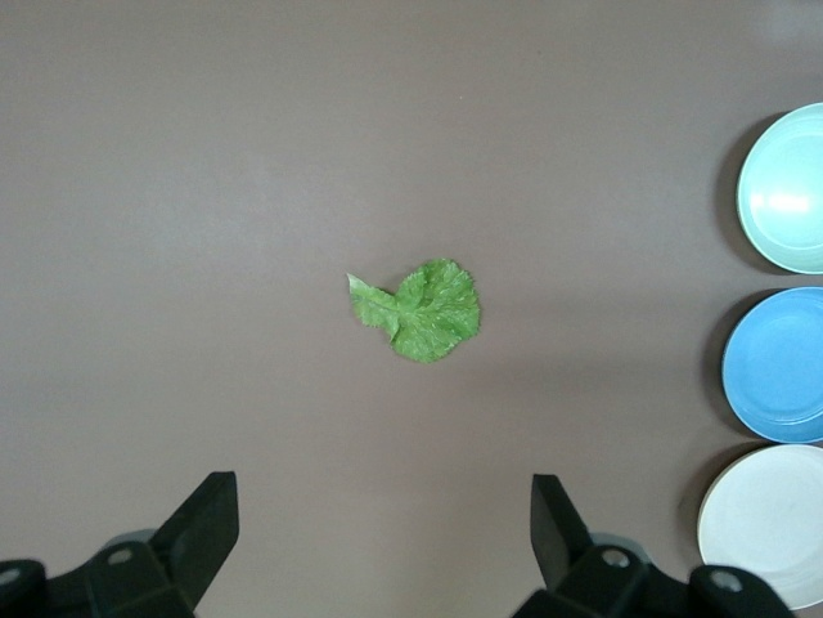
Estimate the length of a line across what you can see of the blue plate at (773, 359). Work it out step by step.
Real span ≈ 18.0 cm
Edge pixels: (772, 296), (772, 439)
Apparent span = 439 - 296 = 143 px
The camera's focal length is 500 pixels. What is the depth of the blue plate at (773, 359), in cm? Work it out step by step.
Distance from the camera = focal length · real span / apparent span = 500 · 18.0 / 143 = 62.9 cm
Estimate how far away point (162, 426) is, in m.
0.636
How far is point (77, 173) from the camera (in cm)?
59.8
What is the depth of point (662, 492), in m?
0.649
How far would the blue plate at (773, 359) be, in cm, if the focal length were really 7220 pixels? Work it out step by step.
Distance from the camera = focal length · real span / apparent span = 7220 · 18.0 / 143 = 908.8 cm
